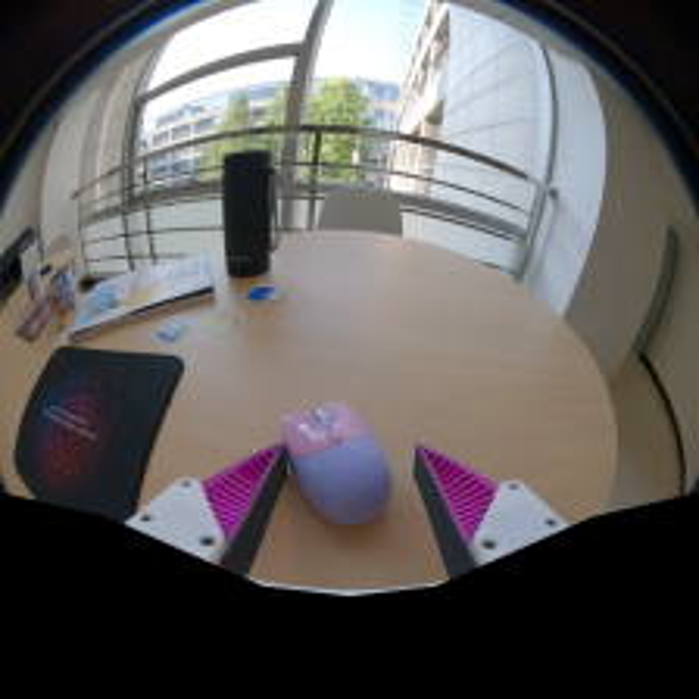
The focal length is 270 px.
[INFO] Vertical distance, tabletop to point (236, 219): 10 centimetres
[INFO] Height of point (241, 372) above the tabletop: 0 centimetres
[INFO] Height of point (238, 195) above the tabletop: 14 centimetres
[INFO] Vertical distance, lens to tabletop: 19 centimetres
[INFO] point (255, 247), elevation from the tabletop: 5 centimetres
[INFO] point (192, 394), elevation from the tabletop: 0 centimetres
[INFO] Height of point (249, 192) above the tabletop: 14 centimetres
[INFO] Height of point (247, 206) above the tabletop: 12 centimetres
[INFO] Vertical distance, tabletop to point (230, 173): 18 centimetres
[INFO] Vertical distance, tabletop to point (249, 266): 2 centimetres
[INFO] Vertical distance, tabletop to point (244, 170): 18 centimetres
